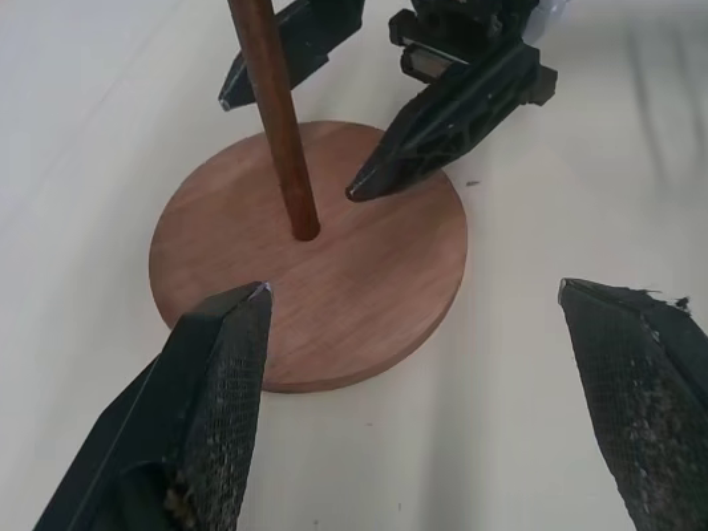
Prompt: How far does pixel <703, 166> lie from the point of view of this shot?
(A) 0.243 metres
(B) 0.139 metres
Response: (A)

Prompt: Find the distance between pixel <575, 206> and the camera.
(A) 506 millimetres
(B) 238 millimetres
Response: (B)

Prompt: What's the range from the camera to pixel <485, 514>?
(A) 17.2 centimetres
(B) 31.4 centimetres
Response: (A)

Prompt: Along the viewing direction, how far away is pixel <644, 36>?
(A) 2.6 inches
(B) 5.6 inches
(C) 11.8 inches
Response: (C)

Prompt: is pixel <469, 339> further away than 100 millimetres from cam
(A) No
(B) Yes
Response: (B)

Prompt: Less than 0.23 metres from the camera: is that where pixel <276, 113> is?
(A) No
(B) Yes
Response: (B)

